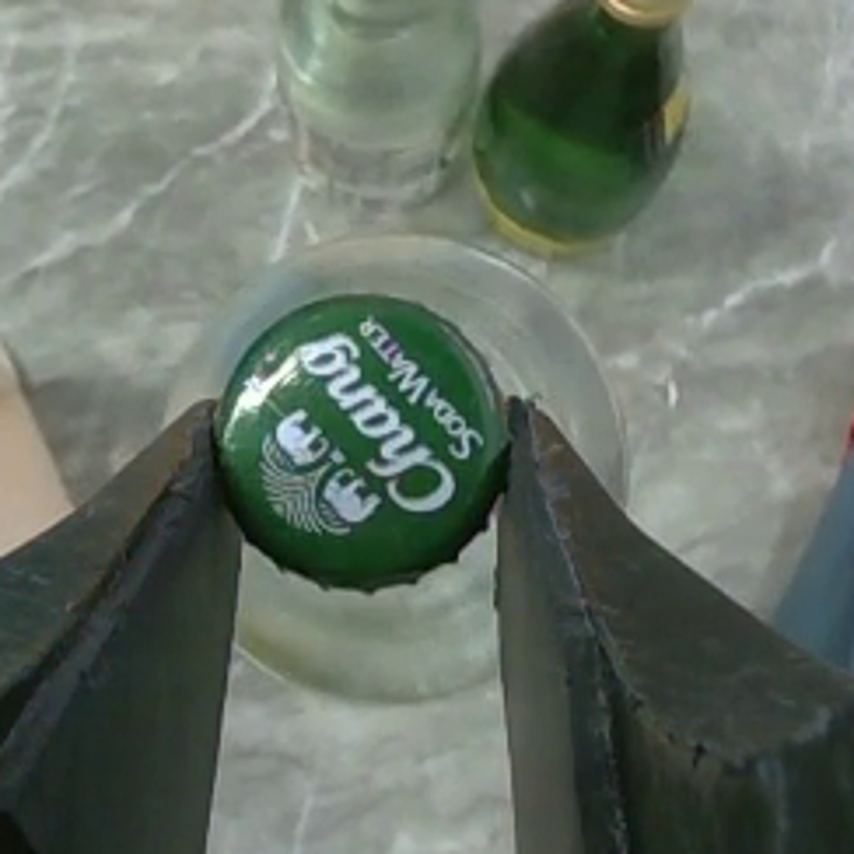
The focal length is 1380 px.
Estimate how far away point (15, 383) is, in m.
0.49
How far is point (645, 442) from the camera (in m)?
0.50
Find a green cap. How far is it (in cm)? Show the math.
Location: (362, 418)
Edges: (218, 444), (505, 444)
Span in pixels = 505 - 218 = 287 px
Physical span ≈ 2.9 cm
Depth = focal length * physical span / span in pixels = 1380 * 2.9 / 287 = 13.9 cm
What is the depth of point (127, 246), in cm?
51.3
